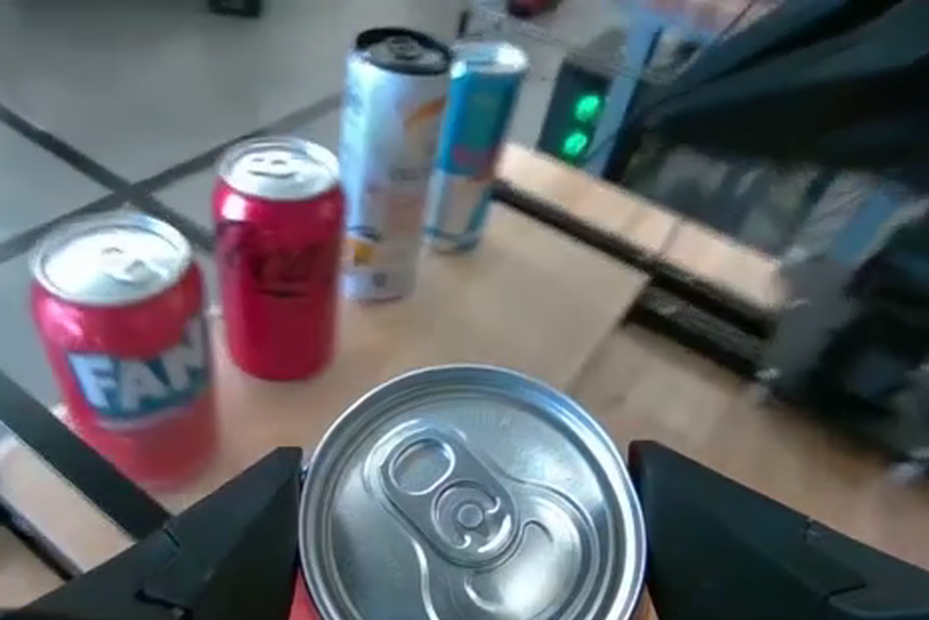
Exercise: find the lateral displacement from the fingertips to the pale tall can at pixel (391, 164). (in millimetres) Roughly 19 mm left.
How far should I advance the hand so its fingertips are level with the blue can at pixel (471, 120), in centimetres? 32.0 cm in the pointing direction.
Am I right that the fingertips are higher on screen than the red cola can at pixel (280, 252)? No.
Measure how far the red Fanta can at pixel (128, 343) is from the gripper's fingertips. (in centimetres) My estimate: 16.9 cm.
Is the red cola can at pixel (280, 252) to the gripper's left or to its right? Going by the photo, left.
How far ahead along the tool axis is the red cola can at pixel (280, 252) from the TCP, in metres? Approx. 0.201 m.
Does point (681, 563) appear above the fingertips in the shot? No.
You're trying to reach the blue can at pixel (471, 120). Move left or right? Right, judging by the image.
